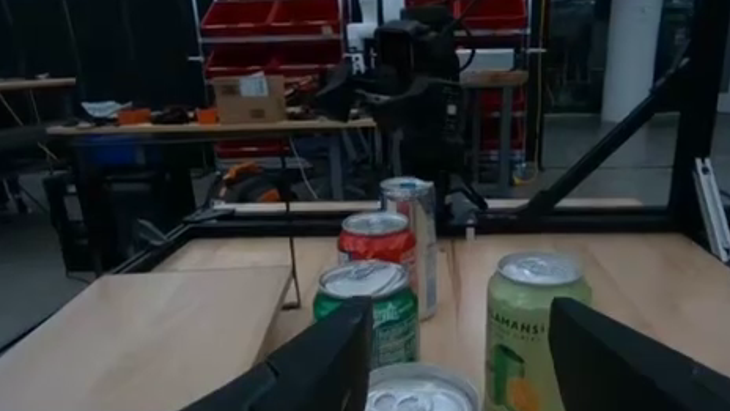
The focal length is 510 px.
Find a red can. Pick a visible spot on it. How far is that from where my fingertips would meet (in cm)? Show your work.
Where the fingertips would meet: pixel (465, 323), depth ≈ 11.0 cm
Red can: pixel (378, 238), depth ≈ 39.5 cm
Ahead = object depth − fingertip depth = 39.5 − 11.0 = 28.5 cm
Right of the fingertips ≈ -4.1 cm
Down from the fingertips ≈ -1.6 cm
Total distance = √(ahead² + right² + down²) = √(28.5² + (-4.1)² + (-1.6)²) = 28.8 cm
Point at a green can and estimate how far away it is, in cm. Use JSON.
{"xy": [535, 277], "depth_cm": 30.2}
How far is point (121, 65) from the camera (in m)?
4.045
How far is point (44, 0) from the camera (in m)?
3.922
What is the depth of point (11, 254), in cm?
305.5
